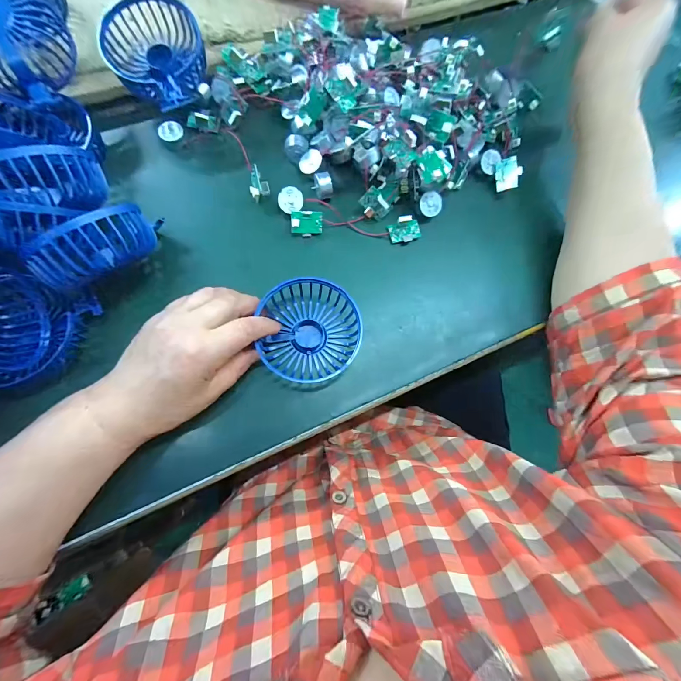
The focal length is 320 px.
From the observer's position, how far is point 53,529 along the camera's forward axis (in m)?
0.213

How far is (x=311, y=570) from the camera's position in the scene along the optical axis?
232 millimetres

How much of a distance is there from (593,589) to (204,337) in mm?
262

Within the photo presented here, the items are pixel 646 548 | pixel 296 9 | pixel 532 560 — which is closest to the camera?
pixel 646 548

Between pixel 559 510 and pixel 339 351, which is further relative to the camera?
pixel 339 351

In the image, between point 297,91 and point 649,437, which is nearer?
point 649,437

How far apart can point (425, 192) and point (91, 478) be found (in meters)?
0.368

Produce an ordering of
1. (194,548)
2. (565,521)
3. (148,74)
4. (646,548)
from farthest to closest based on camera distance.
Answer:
(148,74) → (194,548) → (565,521) → (646,548)

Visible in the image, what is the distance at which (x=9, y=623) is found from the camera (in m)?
0.201

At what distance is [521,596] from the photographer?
6.70 inches

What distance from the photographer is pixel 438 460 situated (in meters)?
0.312

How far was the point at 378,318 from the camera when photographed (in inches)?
12.35

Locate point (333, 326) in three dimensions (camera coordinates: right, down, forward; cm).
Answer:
(-0.6, -1.3, 29.7)

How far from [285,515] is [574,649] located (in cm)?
20.8

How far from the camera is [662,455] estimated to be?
187mm

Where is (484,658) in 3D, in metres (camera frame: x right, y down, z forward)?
(0.061, 0.134, 0.135)

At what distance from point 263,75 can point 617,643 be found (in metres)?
0.482

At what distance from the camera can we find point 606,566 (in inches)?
6.49

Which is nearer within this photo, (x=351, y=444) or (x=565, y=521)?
(x=565, y=521)

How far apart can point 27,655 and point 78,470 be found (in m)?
0.122

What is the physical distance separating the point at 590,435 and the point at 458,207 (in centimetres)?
24.5

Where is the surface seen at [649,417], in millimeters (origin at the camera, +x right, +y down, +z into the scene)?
(204, 51, 211)

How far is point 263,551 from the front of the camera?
0.839 ft
